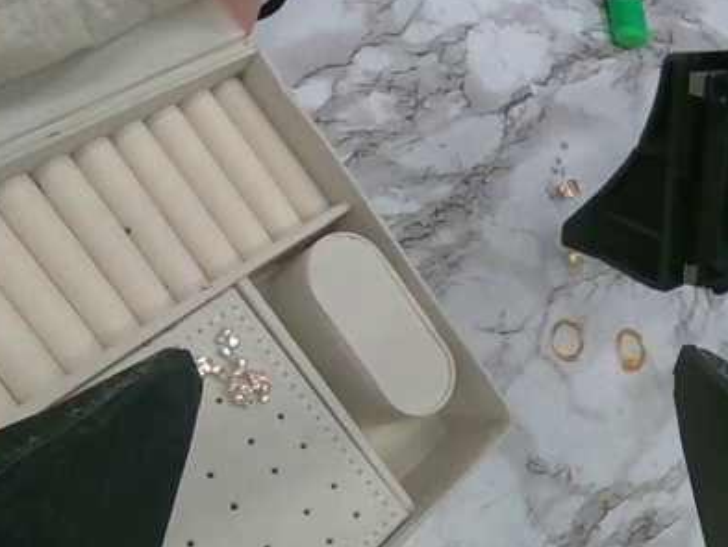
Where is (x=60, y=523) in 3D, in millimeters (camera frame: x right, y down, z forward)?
(-37, 31, 104)

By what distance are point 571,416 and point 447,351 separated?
155 mm

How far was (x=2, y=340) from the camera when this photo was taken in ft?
0.794

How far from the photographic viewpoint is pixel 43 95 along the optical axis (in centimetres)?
25.1

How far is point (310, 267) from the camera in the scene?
27.2 centimetres

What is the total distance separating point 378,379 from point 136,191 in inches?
3.92

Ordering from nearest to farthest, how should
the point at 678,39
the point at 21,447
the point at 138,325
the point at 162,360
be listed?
the point at 21,447
the point at 162,360
the point at 138,325
the point at 678,39

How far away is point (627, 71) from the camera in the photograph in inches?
19.68

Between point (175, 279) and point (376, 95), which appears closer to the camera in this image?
point (175, 279)

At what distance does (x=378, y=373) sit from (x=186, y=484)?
69 millimetres

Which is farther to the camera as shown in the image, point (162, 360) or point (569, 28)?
point (569, 28)

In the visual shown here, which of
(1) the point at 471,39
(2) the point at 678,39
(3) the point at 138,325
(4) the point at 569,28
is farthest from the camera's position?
(2) the point at 678,39

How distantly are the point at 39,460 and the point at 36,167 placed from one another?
0.583 ft

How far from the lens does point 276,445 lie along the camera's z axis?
0.855ft

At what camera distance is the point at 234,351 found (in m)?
0.263

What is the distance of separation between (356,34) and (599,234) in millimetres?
159

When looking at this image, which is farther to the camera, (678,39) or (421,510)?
(678,39)

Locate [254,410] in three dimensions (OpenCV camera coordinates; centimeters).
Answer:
(-3.3, 4.3, 26.1)

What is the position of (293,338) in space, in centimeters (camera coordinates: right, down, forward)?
(-2.3, 2.2, 28.1)

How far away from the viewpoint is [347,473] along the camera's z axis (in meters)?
0.267

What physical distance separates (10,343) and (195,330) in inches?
2.01

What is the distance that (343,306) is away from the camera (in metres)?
0.273

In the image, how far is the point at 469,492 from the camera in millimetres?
373
